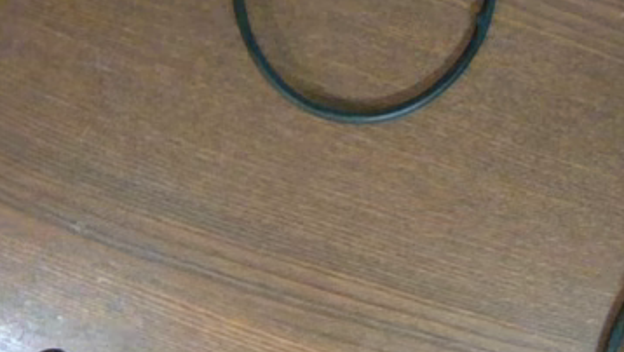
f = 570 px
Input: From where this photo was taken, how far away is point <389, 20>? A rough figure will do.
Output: It's roughly 27 cm from the lens.
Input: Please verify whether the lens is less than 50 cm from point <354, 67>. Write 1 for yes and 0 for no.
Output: 1
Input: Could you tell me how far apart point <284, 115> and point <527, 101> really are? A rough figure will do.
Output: Roughly 12 cm.
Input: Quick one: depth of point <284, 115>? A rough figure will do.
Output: Approximately 28 cm.
